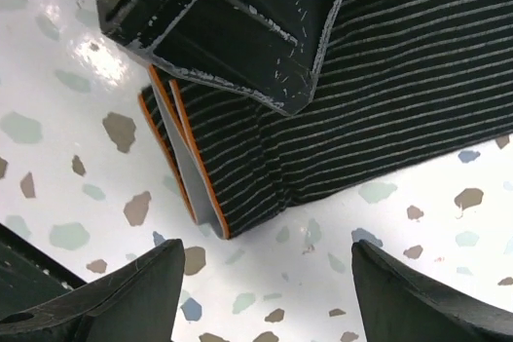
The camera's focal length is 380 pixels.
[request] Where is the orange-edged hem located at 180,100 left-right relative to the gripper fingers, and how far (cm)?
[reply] 3.5 centimetres to the left
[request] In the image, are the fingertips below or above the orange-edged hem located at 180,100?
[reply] Below
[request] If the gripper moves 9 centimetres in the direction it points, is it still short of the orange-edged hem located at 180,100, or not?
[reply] No
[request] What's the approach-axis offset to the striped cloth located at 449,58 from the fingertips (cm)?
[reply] 8.4 centimetres
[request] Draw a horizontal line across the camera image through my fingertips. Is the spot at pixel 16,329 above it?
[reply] No
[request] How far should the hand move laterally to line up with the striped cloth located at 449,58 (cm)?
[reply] 8.6 centimetres to the right
